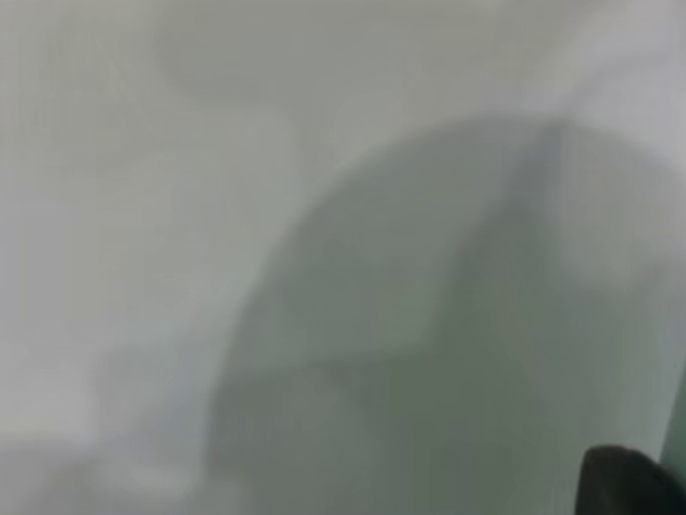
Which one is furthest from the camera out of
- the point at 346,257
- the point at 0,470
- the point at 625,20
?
the point at 625,20

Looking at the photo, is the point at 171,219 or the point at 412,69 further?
the point at 412,69

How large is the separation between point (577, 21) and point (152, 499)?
187 mm

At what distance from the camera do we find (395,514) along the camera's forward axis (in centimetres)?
22.1

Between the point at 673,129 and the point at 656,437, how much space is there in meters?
0.096

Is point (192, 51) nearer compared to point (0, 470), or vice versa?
point (0, 470)

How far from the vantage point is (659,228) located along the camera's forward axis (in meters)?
0.281

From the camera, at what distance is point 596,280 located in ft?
0.872

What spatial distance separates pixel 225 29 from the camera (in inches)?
8.99

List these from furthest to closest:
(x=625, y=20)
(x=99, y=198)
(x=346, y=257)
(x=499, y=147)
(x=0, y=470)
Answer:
(x=625, y=20) → (x=499, y=147) → (x=346, y=257) → (x=99, y=198) → (x=0, y=470)

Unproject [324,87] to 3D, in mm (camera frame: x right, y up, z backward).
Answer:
(-5, 43, -238)

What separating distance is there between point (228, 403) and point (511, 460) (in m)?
0.079

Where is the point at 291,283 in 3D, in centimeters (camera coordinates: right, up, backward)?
(-1.2, -0.6, -22.1)

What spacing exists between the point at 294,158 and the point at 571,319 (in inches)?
3.57

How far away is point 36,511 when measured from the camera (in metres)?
0.184

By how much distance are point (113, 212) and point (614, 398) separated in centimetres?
14.7

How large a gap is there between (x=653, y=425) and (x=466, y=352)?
64mm

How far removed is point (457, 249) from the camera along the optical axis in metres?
0.246

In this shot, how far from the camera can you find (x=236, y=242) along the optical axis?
21.7cm

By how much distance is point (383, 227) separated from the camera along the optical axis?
23.7cm

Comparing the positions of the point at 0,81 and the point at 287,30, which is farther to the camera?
the point at 287,30

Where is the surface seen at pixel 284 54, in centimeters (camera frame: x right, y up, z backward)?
(-1.5, 5.1, -23.5)

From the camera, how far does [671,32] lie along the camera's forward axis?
0.301 m
